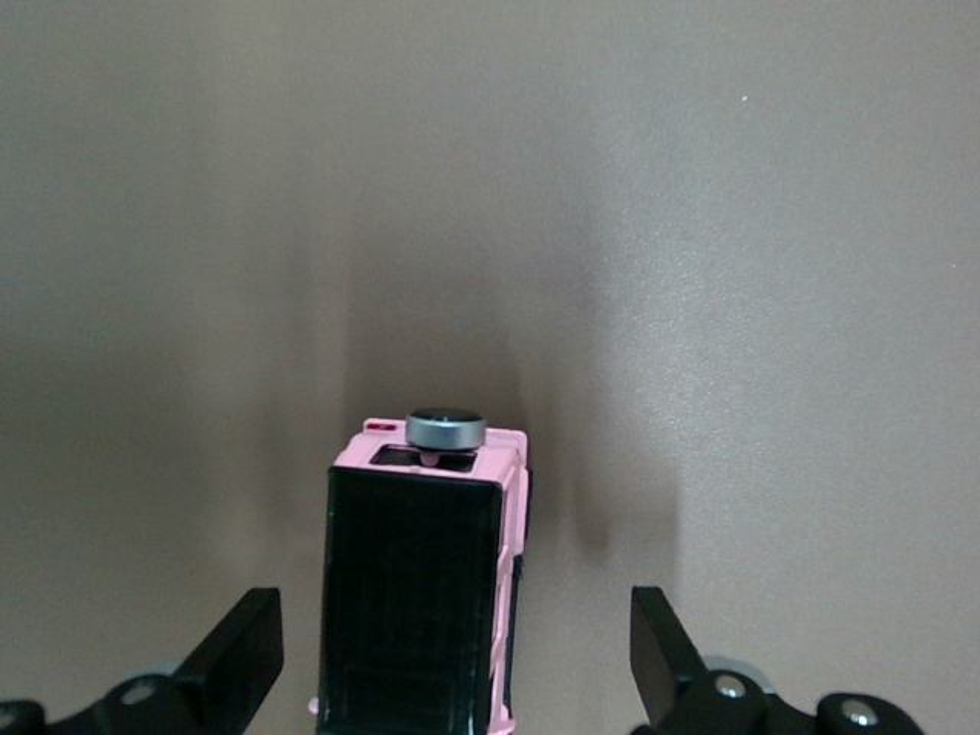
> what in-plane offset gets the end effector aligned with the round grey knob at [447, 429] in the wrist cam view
Left: 2 millimetres and up: 49 millimetres
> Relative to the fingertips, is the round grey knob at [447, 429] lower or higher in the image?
Higher
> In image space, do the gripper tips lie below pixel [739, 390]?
Yes
